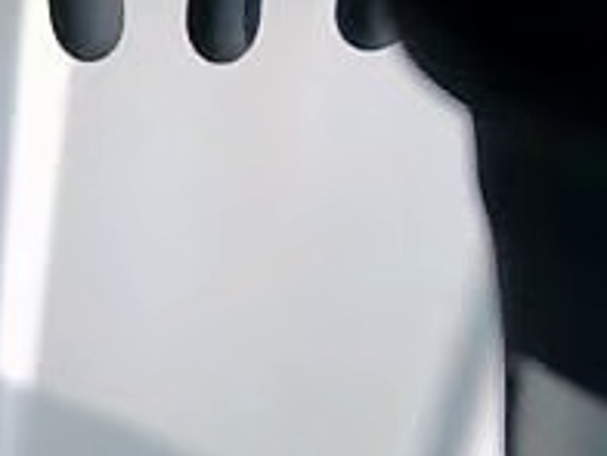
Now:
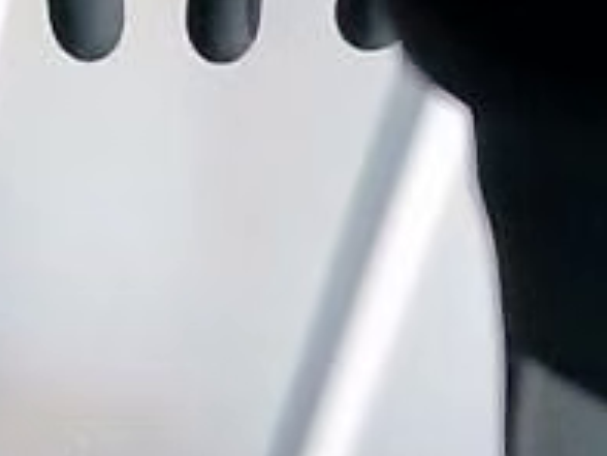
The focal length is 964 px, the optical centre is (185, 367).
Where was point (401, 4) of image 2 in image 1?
on the gripper
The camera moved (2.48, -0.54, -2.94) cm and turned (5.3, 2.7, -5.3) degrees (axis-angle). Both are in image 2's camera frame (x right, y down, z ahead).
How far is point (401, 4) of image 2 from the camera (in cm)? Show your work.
Match in image 1: it moves with the camera, so can't triangulate
Depth ~ 6.5 cm
